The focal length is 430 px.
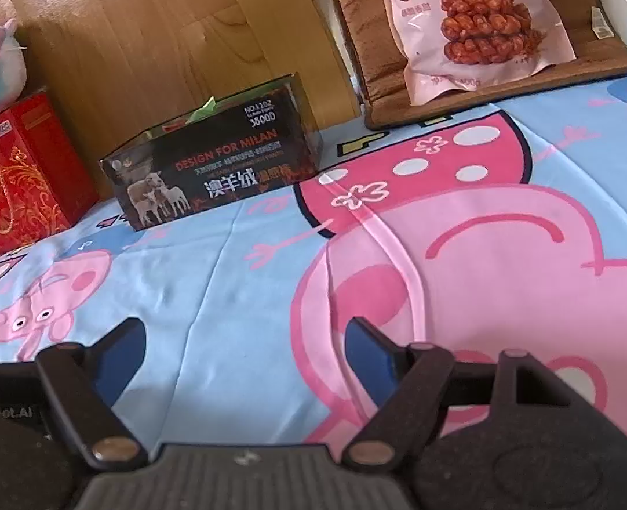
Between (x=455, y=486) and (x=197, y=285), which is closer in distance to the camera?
(x=455, y=486)

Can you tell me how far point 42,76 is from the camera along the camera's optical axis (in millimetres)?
528

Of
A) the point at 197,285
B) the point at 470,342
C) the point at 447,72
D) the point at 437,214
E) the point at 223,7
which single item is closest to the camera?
the point at 470,342

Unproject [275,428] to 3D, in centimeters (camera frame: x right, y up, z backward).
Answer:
(-1.4, -7.4, -17.4)

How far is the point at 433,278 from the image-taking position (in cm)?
21.5

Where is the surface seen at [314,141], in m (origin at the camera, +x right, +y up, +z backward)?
(0.003, 0.112, -0.420)

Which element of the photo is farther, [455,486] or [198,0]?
[198,0]

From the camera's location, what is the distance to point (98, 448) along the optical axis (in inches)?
2.17

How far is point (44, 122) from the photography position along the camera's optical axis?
20.39 inches

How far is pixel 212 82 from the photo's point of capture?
0.540 meters

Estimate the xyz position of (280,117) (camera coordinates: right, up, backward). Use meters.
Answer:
(-0.027, 0.117, -0.355)

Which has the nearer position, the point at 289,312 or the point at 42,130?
the point at 289,312

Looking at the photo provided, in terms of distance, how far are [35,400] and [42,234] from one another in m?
0.583

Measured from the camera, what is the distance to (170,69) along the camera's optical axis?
0.526 m

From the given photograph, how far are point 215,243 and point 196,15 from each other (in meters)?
0.337

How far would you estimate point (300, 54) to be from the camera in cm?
51.8

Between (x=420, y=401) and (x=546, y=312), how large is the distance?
0.125m

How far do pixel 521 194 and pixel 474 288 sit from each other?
8.5 centimetres

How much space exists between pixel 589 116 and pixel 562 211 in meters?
0.145

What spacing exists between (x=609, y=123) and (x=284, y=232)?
27.3cm

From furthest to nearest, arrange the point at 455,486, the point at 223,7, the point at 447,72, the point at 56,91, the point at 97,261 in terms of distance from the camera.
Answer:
1. the point at 56,91
2. the point at 223,7
3. the point at 447,72
4. the point at 97,261
5. the point at 455,486

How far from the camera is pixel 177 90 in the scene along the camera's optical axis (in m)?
0.545

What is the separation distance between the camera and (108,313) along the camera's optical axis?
0.296 metres
